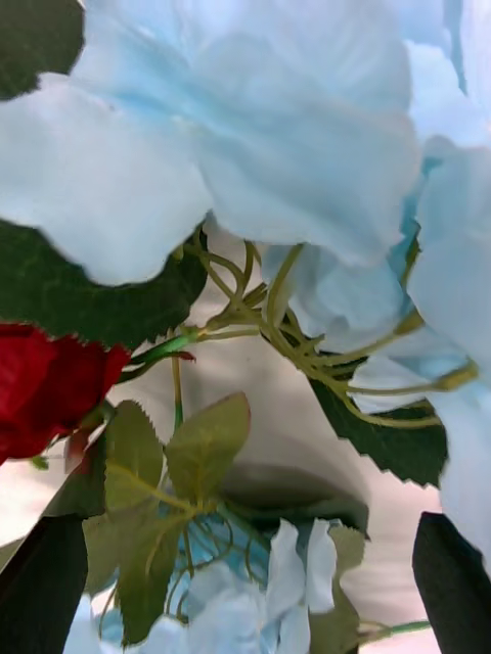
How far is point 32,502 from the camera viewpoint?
263 millimetres

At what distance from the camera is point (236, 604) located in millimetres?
148

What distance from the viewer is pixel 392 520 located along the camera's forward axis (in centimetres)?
23.0

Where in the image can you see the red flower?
[42,393]

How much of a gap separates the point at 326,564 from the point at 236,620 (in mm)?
45

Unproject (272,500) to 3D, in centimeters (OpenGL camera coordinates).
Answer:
(1.8, -9.9, -23.0)

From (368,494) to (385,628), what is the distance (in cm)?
20.1

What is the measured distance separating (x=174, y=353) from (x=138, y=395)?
38 millimetres

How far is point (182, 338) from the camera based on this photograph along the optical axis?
158 millimetres

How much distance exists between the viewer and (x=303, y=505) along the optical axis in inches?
9.03

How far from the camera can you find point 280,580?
6.38 inches

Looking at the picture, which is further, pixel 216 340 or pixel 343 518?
pixel 343 518

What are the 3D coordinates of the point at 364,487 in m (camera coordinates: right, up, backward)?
(0.066, -0.085, -0.214)

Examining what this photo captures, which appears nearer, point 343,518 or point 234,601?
point 234,601

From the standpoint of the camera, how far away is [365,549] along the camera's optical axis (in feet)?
0.83

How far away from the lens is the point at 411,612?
30.3 centimetres

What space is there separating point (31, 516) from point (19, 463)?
0.07 metres

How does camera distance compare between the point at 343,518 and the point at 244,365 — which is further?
the point at 343,518
